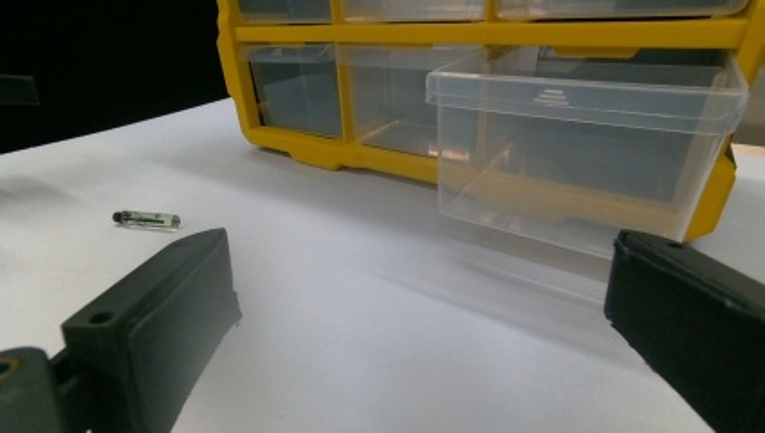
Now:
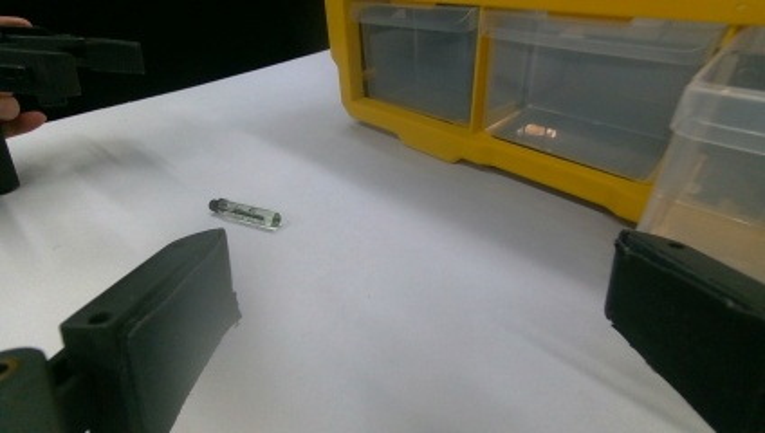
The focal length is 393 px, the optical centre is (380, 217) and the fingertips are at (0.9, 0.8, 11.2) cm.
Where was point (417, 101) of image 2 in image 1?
[303, 124]
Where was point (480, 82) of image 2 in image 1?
[346, 101]
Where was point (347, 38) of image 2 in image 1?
[240, 76]
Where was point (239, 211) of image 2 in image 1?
[144, 218]
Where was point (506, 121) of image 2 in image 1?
[375, 133]
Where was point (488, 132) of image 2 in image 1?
[359, 141]
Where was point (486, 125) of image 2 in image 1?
[357, 136]
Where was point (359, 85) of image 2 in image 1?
[255, 116]
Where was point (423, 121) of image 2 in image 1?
[308, 139]
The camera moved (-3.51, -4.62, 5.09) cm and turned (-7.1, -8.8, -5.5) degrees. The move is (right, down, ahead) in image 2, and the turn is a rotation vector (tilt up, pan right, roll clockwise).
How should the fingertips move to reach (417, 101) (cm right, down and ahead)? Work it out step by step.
Match in image 1: (303, 124)
Lens distortion: small
Without the rotation = (303, 124) rotated by (7.1, 8.8, 5.5) degrees = (374, 68)
Shift in x = 374 - 417 = -43 px
Pixels from centre = 374 - 380 = -6 px
Depth = (focal length × move right - pixels from centre × move ahead) / shift = (393 × (-3.51) - (-6) × 5.09) / (-43) = (-1379.43 - (-30.54)) / (-43) = -1348.89 / (-43) = 31.4 cm
Right of the camera = (x - centre x) × depth / focal length = (417 - 380) × 31.4 / 393 = 3.0 cm
Down from the camera = (y - centre y) × depth / focal length = (101 - 217) × 31.4 / 393 = -9.3 cm
Offset = (right, down, depth) - fingertips = (3.0, -9.3, 31.4) - (0.9, 0.8, 11.2) = (2.1, -10.1, 20.2) cm
Would closing now pinch that exact spot? no
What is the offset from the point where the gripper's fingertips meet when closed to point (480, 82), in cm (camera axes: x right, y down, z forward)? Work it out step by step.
Match in image 1: (346, 101)
Lens distortion: small
Without the rotation = (346, 101) rotated by (7.1, 8.8, 5.5) degrees = (421, 46)
Shift in x = 421 - 480 = -59 px
Pixels from centre = 421 - 380 = 41 px
Depth = (focal length × move right - pixels from centre × move ahead) / shift = (393 × (-3.51) - 41 × 5.09) / (-59) = (-1379.43 - 208.69) / (-59) = -1588.12 / (-59) = 26.9 cm
Right of the camera = (x - centre x) × depth / focal length = (480 - 380) × 26.9 / 393 = 6.8 cm
Down from the camera = (y - centre y) × depth / focal length = (82 - 217) × 26.9 / 393 = -9.2 cm
Offset = (right, down, depth) - fingertips = (6.8, -9.2, 26.9) - (0.9, 0.8, 11.2) = (5.9, -10.0, 15.7) cm
Would closing now pinch that exact spot? no
